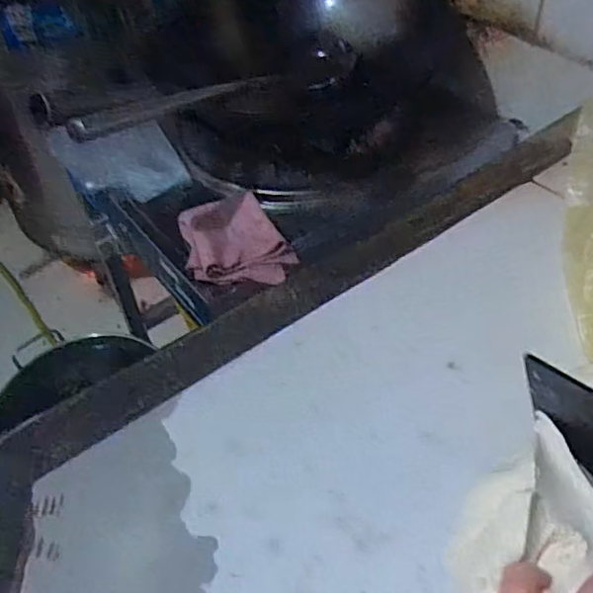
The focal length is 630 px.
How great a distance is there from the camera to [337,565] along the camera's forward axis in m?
0.380

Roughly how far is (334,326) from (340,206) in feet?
1.049

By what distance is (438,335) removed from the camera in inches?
19.38

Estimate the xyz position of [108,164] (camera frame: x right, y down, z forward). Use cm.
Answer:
(-24.5, -17.2, 81.7)

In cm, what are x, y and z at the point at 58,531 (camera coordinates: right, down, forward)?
(-15.0, 14.8, 39.6)

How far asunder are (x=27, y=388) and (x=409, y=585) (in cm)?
77.4

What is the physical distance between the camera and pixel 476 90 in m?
0.900

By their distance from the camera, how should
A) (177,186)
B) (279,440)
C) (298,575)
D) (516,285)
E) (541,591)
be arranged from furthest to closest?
(177,186) > (516,285) > (279,440) > (298,575) > (541,591)

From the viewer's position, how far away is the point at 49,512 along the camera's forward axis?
0.404m

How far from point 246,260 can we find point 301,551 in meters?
0.386

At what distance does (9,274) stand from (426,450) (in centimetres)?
134.0

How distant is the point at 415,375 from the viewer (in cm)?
46.5

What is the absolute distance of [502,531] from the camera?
0.322 metres

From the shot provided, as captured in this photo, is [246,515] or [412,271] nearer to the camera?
[246,515]

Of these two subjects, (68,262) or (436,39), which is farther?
(68,262)

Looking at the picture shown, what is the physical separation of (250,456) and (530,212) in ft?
1.105

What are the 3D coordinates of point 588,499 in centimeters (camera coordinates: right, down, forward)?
(15.5, 10.8, 33.3)

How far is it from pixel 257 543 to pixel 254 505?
24mm

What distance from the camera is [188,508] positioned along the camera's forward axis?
404 millimetres

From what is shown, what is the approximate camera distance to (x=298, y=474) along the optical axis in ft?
1.379

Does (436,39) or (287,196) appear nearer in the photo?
(287,196)

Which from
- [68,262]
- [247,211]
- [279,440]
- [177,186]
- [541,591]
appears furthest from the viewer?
[68,262]

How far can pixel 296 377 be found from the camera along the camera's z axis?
0.469 meters
